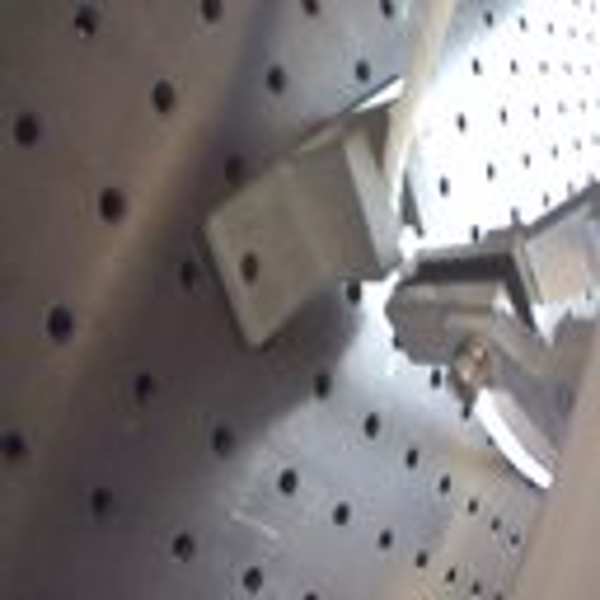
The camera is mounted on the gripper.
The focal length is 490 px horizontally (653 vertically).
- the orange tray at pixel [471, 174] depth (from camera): not in the image
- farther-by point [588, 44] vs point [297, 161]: 14.7 centimeters
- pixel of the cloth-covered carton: not visible
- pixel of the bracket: [307, 222]
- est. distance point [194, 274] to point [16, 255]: 4.8 centimeters
